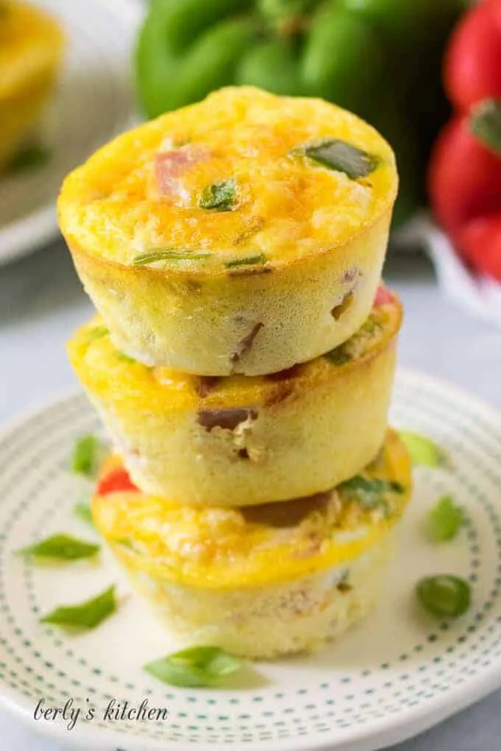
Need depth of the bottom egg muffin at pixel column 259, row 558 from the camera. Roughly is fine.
Roughly 356 millimetres.
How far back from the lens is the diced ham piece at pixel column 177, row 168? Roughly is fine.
Roughly 343 millimetres.
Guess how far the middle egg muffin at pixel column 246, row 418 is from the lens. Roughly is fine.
Roughly 343 millimetres.
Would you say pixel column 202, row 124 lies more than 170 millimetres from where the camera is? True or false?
True.
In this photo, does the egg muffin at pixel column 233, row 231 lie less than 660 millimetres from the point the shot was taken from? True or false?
True.
